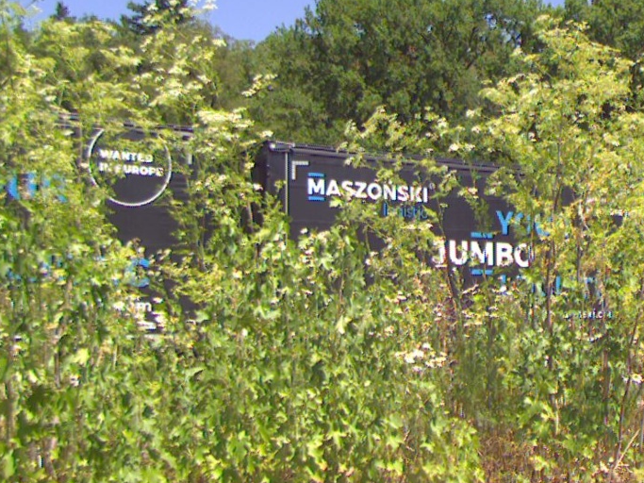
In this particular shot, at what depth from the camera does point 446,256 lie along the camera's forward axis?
3225 mm

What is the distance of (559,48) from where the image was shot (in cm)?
269

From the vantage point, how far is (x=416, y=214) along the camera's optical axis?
3.53m

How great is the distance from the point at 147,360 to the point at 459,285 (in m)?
1.19

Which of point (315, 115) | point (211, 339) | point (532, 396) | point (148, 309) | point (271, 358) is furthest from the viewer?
point (315, 115)

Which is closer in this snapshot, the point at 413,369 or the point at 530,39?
the point at 530,39

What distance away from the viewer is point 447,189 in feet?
9.83

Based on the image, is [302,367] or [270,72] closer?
[302,367]

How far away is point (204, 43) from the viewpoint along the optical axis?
8.96 feet

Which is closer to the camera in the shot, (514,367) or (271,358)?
(271,358)

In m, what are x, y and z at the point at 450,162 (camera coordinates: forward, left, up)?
(3.09, -0.43, 0.25)

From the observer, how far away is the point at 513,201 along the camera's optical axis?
3.01 metres

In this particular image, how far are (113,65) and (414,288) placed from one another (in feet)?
4.80

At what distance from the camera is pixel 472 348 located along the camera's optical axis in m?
3.38

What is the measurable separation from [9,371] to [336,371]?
2.47 feet

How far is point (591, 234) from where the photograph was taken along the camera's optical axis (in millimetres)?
2484

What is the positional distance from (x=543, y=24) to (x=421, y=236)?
1087 mm

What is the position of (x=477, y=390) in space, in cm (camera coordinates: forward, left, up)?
(305, -52, -48)

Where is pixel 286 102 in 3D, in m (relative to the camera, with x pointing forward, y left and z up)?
(53.03, 1.82, 7.42)

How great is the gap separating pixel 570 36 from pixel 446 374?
1203mm

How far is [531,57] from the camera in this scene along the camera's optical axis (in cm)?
273

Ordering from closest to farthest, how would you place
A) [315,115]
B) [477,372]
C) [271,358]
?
[271,358], [477,372], [315,115]

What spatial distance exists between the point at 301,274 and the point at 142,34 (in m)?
0.79
